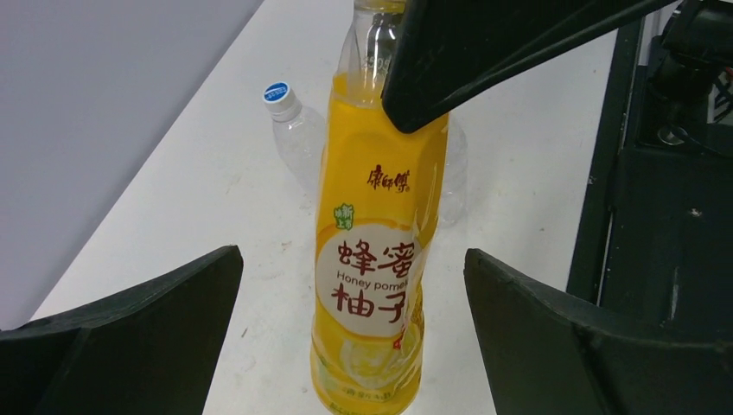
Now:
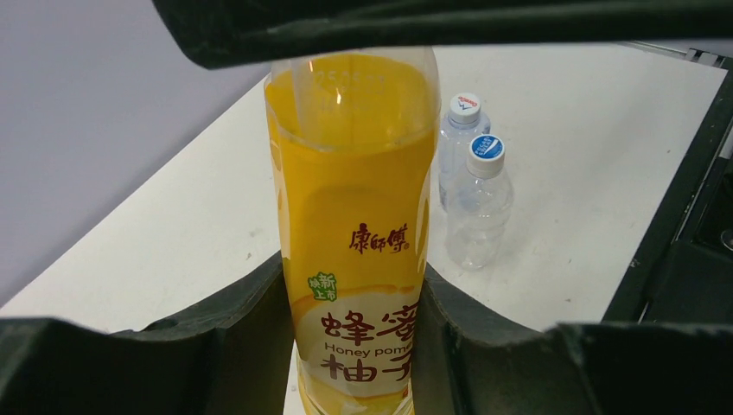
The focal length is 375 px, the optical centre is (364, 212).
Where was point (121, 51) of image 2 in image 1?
[30, 98]
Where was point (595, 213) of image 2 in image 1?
[545, 143]
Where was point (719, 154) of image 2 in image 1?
[638, 63]
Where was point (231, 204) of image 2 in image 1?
[193, 229]
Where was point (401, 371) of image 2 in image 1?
moved
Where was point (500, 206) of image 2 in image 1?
[456, 152]
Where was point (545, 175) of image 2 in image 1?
[491, 120]
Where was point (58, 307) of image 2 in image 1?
hidden
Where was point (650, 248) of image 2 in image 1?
[602, 162]
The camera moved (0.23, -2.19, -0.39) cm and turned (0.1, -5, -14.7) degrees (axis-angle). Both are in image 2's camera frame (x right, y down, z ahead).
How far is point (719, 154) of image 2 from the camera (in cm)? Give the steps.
Match in image 1: (638, 63)
Lens distortion: small
Corrected for the turn = (638, 63) rotated by (-0.1, 5, 14.7) degrees = (723, 137)
Parallax in y = 137 - 154 = -17 px
Pixels from centre = 137 - 212 = -75 px
Depth = (focal length · move down - pixels from centre · move ahead) / parallax = (375 · (-2.19) - (-75) · (-0.39)) / (-17) = (-821.25 - 29.25) / (-17) = -850.5 / (-17) = 50.0 cm
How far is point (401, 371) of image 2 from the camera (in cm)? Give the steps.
Match in image 1: it moved, so can't triangulate
Depth ≈ 11.3 cm
